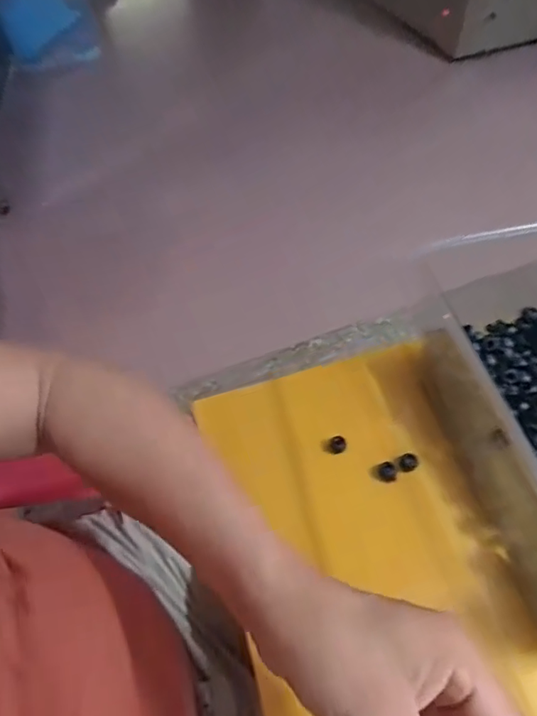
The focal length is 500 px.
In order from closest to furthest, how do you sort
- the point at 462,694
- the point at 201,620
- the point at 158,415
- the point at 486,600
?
the point at 462,694 → the point at 158,415 → the point at 486,600 → the point at 201,620

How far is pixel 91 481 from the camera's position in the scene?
33.1 centimetres

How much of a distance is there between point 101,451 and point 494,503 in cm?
31.1

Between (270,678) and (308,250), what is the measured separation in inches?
35.47

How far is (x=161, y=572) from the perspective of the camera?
17.53 inches

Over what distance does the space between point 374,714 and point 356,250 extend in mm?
1140

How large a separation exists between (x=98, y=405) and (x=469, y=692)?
0.848 feet

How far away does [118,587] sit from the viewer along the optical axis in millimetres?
354

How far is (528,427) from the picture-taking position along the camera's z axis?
0.424 m

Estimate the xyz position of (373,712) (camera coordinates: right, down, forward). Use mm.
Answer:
(41, 139, 198)

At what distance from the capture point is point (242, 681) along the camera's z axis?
0.418 meters

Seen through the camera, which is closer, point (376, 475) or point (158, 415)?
point (158, 415)

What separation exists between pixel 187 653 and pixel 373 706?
24.6 cm

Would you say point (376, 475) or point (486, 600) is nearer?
point (486, 600)

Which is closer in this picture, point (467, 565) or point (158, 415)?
point (158, 415)

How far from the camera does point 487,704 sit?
214 millimetres

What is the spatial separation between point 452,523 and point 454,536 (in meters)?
0.011

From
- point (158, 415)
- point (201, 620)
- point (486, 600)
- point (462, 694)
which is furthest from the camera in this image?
point (201, 620)

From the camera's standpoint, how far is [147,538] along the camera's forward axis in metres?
0.463

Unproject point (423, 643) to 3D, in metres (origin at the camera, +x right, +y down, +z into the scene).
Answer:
(0.068, 0.124, 0.220)

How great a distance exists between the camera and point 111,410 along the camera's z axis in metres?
0.333

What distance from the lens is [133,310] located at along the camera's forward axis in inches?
23.44

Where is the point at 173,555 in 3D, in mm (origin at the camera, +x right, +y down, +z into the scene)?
(-85, 177, 450)
